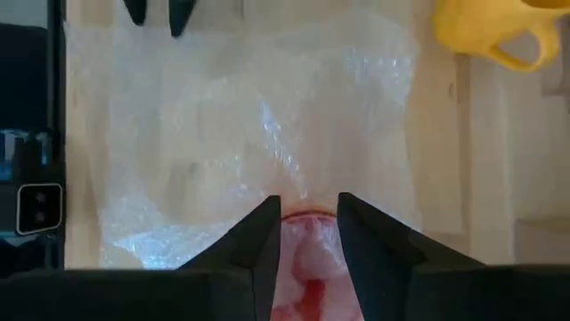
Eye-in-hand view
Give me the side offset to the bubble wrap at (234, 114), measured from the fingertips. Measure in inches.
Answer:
Around 2.4 inches left.
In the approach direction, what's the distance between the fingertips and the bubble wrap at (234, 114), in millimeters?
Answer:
Approximately 193 millimeters.
